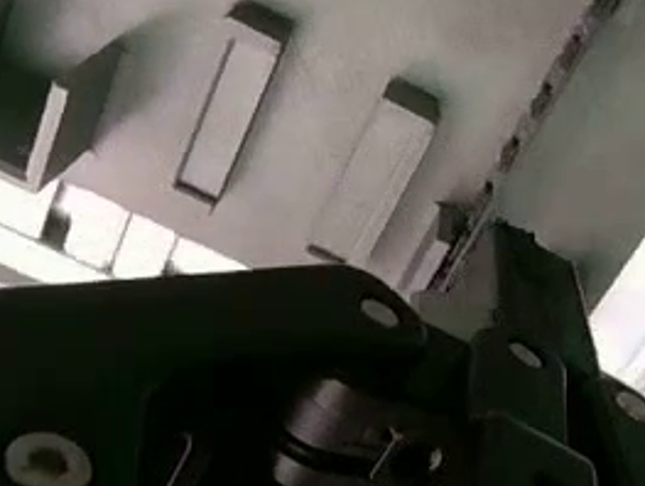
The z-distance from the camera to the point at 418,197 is 0.297 m.
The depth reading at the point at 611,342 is 0.312 m.
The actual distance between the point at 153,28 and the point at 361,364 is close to 0.199 m.
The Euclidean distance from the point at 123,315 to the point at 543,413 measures 0.049 m.
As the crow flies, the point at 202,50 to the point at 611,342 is 0.156 m.
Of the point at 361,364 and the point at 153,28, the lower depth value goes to the point at 361,364.
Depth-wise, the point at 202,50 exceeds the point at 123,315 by 0.188 m.
